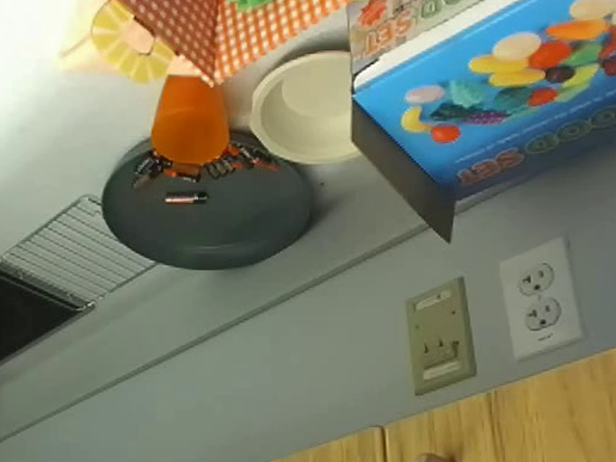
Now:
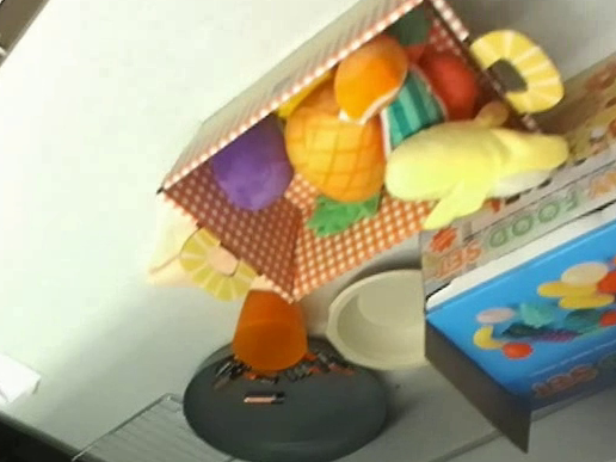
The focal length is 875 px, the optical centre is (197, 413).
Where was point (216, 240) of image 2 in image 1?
[130, 13]
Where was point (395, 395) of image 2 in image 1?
[320, 193]
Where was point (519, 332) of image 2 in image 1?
[448, 113]
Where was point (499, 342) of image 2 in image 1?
[427, 124]
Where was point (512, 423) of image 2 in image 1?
[437, 213]
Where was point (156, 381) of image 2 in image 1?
[73, 181]
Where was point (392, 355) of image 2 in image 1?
[317, 148]
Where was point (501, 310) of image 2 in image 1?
[431, 89]
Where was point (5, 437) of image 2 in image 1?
out of view
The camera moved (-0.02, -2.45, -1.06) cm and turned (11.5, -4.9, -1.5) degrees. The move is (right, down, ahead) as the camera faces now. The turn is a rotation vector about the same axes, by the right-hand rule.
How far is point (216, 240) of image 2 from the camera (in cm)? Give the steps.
Same point in image 1: (130, 13)
Lens distortion: small
Without the rotation = (130, 13) rotated by (-11.5, 4.9, 1.5) degrees = (215, 210)
Shift in y = 210 - 240 = -30 px
Pixels from centre = 210 - 413 = -203 px
Depth = (focal length * move down - pixels from centre * move ahead) / shift = (875 * (-2.45) - (-203) * (-1.06)) / (-30) = (-2143.75 - 215.18) / (-30) = -2358.93 / (-30) = 78.6 cm
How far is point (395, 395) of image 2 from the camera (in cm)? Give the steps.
Same point in image 1: (320, 193)
Lens distortion: small
Without the rotation = (320, 193) rotated by (-11.5, 4.9, 1.5) degrees = (396, 375)
Shift in y = 375 - 395 = -20 px
Pixels from centre = 375 - 413 = -38 px
Depth = (focal length * move down - pixels from centre * move ahead) / shift = (875 * (-2.45) - (-38) * (-1.06)) / (-20) = (-2143.75 - 40.28) / (-20) = -2184.03 / (-20) = 109.2 cm
